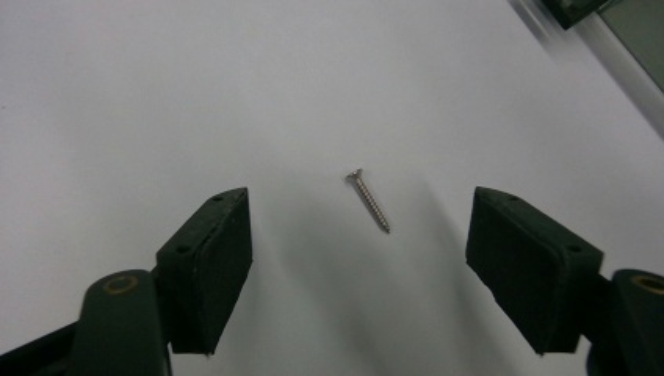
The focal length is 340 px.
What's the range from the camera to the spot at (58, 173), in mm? 124
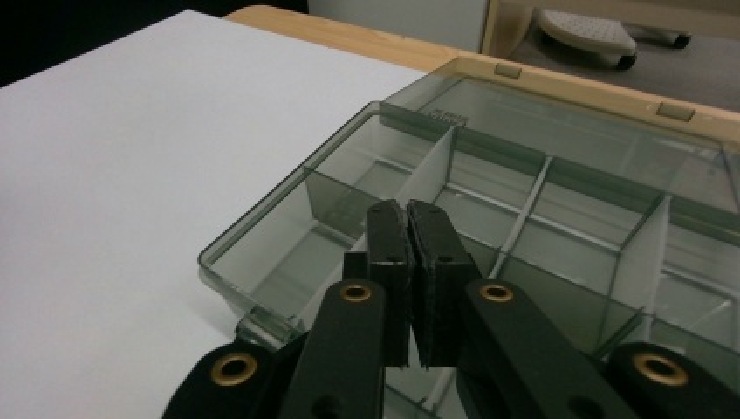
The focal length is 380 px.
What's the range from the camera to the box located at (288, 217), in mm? 181
